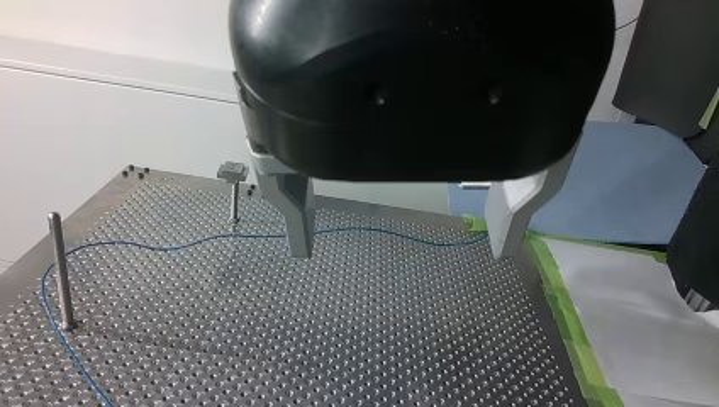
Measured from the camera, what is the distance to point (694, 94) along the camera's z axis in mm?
1339

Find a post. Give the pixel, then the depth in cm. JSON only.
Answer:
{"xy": [58, 272], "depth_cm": 59.2}

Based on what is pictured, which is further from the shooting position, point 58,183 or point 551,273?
point 58,183

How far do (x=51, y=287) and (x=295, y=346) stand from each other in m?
0.34

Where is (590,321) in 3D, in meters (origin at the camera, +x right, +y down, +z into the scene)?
(0.364, 0.164, 0.834)

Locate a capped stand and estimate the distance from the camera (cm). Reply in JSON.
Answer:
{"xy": [233, 192], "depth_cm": 90.1}

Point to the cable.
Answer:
[168,248]

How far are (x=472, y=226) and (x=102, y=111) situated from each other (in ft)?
3.59

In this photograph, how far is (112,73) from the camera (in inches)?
57.44

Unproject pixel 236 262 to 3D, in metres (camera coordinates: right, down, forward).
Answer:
(-0.202, 0.066, 0.809)

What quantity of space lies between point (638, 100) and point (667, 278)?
2.288ft

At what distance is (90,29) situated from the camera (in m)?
1.62

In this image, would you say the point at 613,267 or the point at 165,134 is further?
the point at 165,134

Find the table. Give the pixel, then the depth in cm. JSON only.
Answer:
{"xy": [382, 338], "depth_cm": 70.4}

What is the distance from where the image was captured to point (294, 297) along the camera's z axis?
0.75 meters

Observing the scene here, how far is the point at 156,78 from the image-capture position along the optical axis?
4.855ft

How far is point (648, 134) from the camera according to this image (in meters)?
1.41

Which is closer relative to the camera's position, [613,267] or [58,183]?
[613,267]

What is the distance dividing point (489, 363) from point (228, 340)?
345mm

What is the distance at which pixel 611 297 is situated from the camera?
0.92 m

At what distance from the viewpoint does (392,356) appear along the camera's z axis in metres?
0.68
